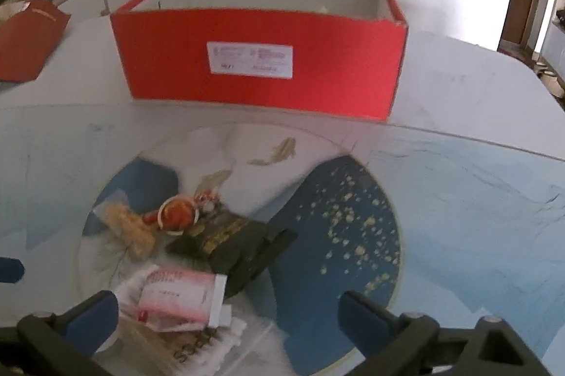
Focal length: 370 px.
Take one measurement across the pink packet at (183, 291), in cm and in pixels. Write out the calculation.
Real size: about 3.3 cm
Edges: (183, 269), (183, 330)
Apparent size = 330 - 269 = 61 px
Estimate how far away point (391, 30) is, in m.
0.252
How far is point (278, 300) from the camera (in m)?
0.225
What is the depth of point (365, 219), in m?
0.259
